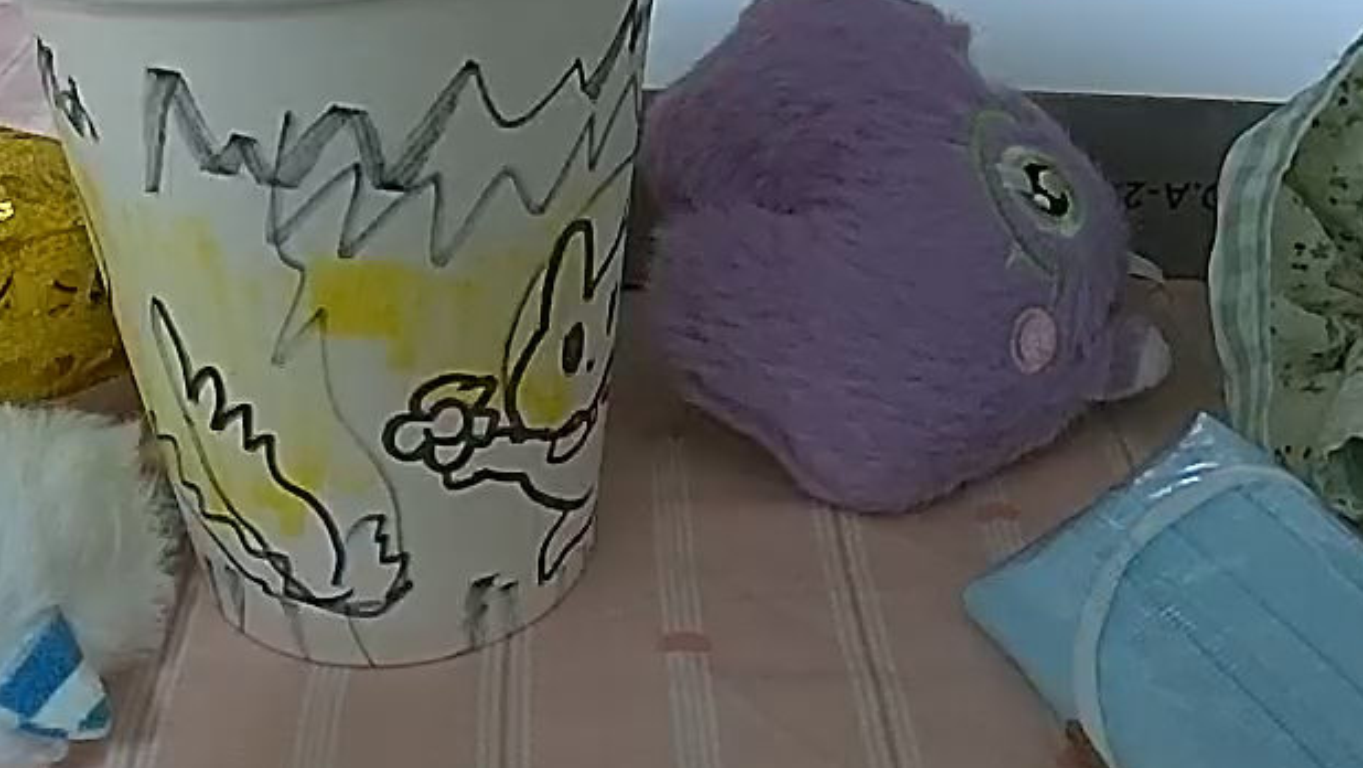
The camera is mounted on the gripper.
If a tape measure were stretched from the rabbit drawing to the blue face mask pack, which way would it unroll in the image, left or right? right
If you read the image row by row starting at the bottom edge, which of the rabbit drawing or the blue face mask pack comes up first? the blue face mask pack
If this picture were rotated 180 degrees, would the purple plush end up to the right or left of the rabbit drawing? left
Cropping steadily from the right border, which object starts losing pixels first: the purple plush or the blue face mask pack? the blue face mask pack
